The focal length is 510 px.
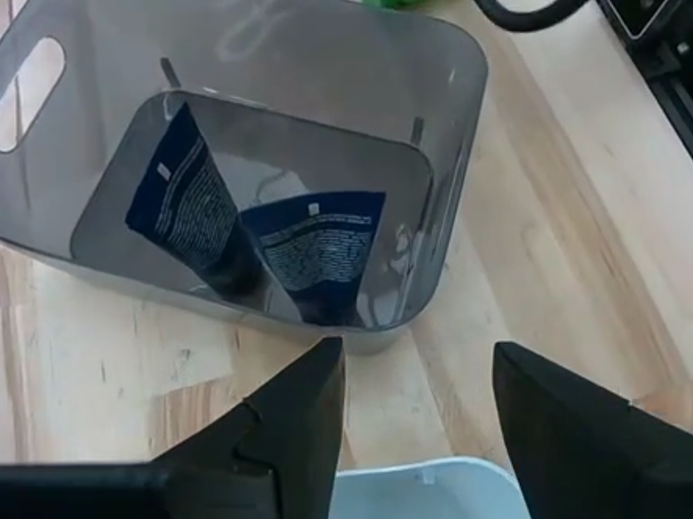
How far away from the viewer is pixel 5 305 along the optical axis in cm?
25.8

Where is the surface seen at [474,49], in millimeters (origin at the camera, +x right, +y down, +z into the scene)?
(52, -85, 204)

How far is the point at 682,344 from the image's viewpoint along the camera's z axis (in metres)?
0.24

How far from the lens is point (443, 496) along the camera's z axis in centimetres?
21.7

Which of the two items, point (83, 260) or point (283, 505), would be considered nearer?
point (283, 505)

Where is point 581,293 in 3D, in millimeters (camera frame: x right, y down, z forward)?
(120, 17, 252)

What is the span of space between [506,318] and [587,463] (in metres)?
0.19

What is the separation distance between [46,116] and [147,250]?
0.08 metres

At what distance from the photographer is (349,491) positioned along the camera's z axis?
0.22 meters

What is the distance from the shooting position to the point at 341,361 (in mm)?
101

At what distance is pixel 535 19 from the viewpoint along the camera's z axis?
0.31m

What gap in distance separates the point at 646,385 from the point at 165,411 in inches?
9.00

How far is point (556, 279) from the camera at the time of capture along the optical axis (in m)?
0.26

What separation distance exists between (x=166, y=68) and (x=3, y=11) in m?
0.13

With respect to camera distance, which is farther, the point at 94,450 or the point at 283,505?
the point at 94,450

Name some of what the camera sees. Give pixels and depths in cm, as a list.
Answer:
- grey tray (260, 172): 28.0 cm

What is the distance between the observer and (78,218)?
0.27 meters

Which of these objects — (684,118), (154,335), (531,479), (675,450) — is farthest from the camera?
(684,118)
